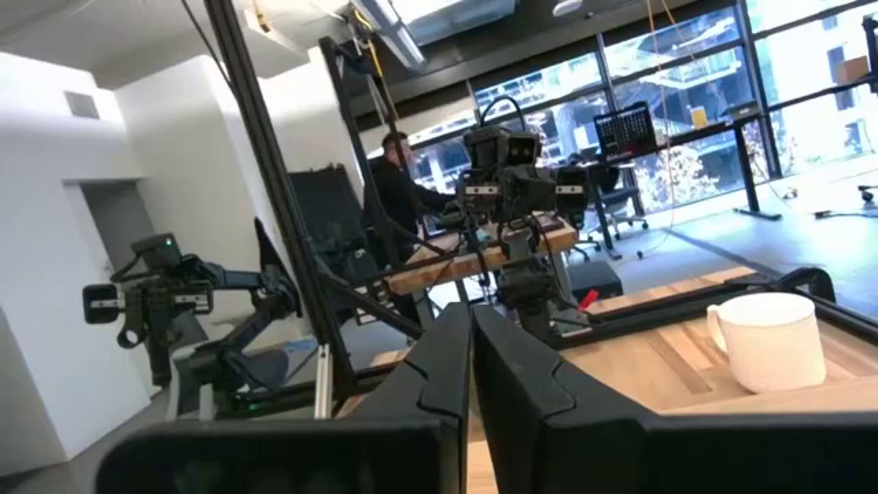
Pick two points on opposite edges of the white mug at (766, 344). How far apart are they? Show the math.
True span ≈ 10.5 cm
Edges: (757, 294), (775, 390)
Span in pixels = √((775 - 757)² + (390 - 294)²) = 98 px
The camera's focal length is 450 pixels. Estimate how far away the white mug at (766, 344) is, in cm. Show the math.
Distance from the camera = focal length × true span / span in pixels = 450 × 10.5 / 98 = 48.2 cm
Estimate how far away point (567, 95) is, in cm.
444.9
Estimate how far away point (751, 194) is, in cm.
423.8
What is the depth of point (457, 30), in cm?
427.3
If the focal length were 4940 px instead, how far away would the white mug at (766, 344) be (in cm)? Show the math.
Distance from the camera = focal length × true span / span in pixels = 4940 × 10.5 / 98 = 529.3 cm
